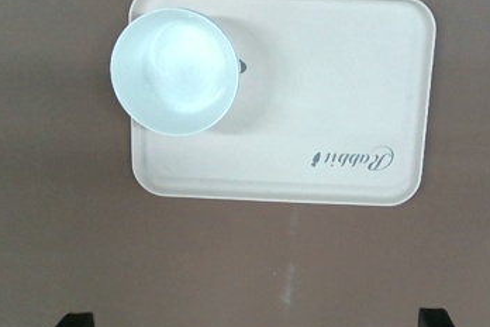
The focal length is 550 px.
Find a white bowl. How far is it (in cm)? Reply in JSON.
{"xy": [175, 65], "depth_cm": 54.5}
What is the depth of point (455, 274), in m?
0.613
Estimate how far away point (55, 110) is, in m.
0.574
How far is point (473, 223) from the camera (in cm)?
60.0
